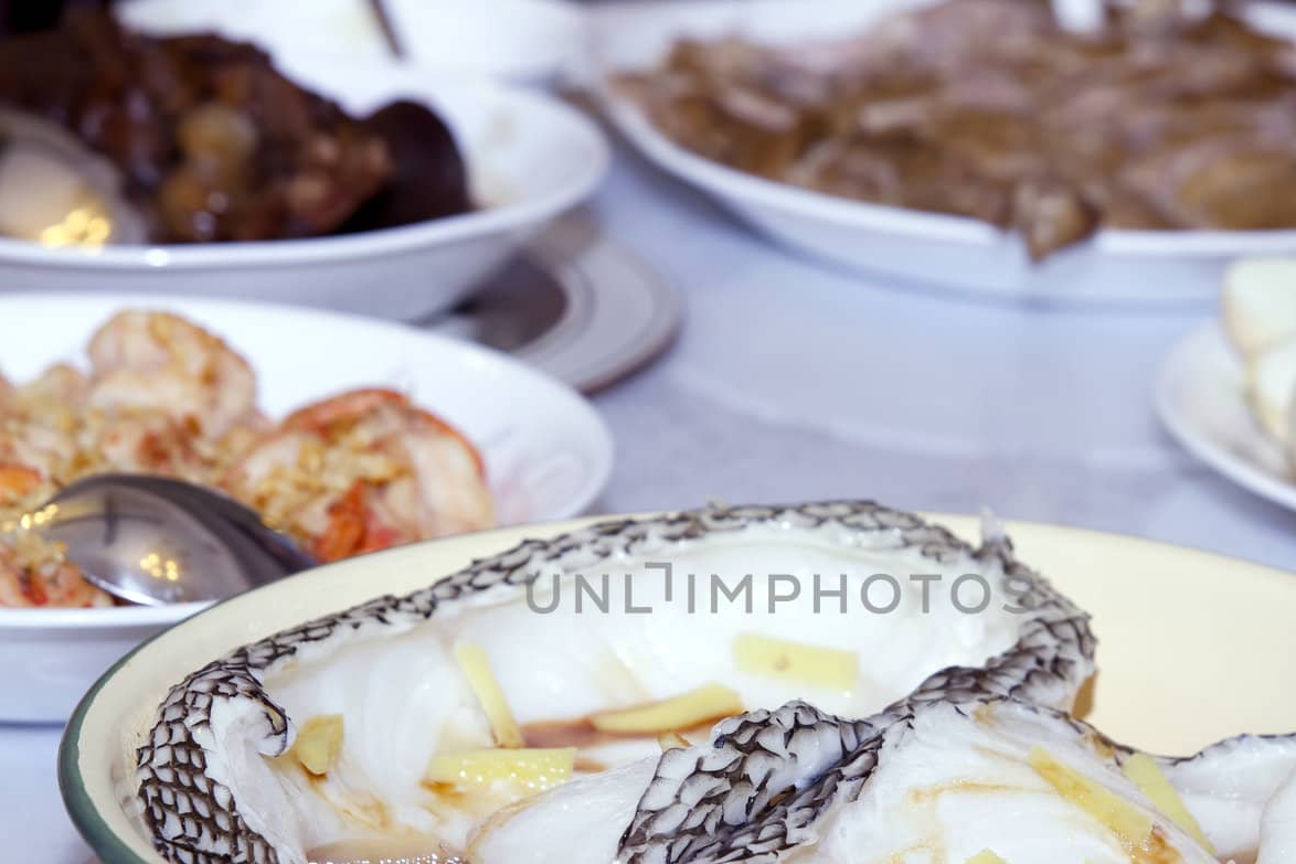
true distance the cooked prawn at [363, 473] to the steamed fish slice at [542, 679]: 0.131m
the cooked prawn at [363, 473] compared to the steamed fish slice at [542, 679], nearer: the steamed fish slice
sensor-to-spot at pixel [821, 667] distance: 0.511m
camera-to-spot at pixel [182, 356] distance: 0.667m
